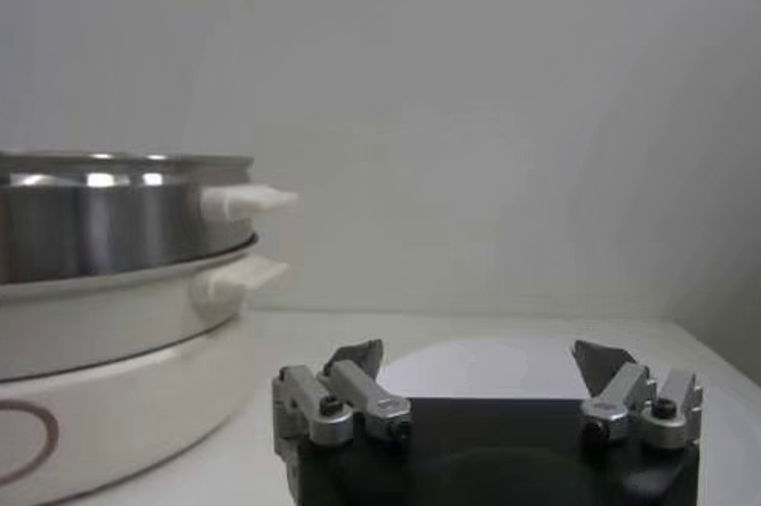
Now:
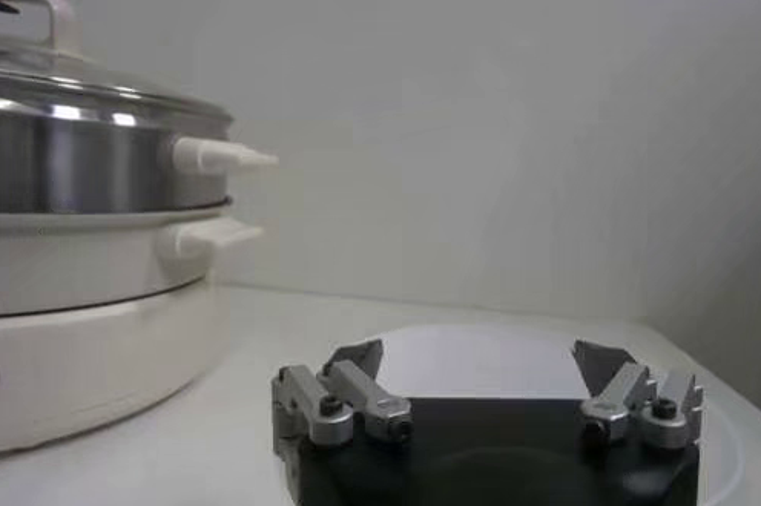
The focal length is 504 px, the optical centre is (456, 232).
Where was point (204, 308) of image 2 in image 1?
[238, 344]
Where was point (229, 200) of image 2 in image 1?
[255, 238]
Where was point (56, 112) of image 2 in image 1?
[90, 181]
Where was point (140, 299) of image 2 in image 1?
[179, 344]
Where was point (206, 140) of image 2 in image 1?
[230, 187]
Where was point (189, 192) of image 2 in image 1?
[217, 238]
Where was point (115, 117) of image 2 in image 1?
[145, 178]
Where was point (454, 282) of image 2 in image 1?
[477, 292]
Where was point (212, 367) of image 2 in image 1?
[249, 396]
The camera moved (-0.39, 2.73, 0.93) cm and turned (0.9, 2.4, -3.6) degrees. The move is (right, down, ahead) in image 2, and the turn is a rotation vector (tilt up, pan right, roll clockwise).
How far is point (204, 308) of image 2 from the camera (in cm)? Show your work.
In image 1: (238, 344)
Lens distortion: small
With the camera's turn undone = (238, 344) rotated by (-0.9, -2.4, 3.6) degrees = (205, 340)
Disparity in y = 340 - 308 = 32 px
Pixels from centre = 340 - 232 = 108 px
Depth = (focal length × move down - pixels from centre × move ahead) / disparity = (504 × 2.73 - 108 × 0.93) / 32 = (1375.92 - 100.44) / 32 = 1275.48 / 32 = 39.9 cm
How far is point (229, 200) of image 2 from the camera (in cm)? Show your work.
In image 1: (255, 238)
Lens distortion: small
With the camera's turn undone = (255, 238) rotated by (-0.9, -2.4, 3.6) degrees = (230, 233)
Disparity in y = 233 - 200 = 33 px
Pixels from centre = 233 - 232 = 1 px
Depth = (focal length × move down - pixels from centre × move ahead) / disparity = (504 × 2.73 - 1 × 0.93) / 33 = (1375.92 - 0.93) / 33 = 1374.99 / 33 = 41.7 cm
